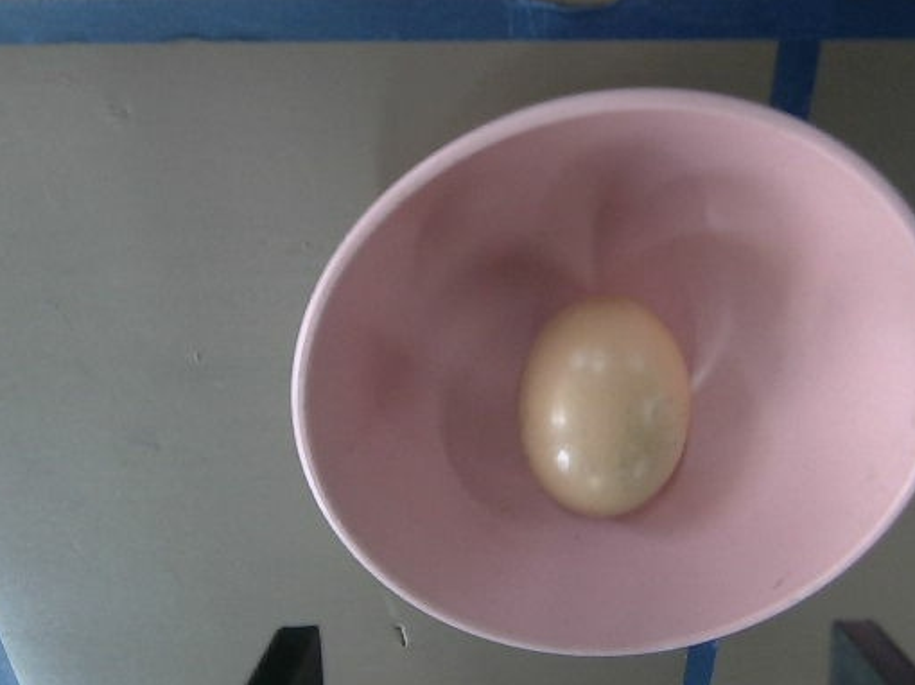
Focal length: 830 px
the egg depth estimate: 19.3 centimetres
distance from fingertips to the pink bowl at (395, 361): 7.7 centimetres
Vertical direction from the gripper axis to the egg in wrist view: up
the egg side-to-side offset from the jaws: right: 1.1 centimetres
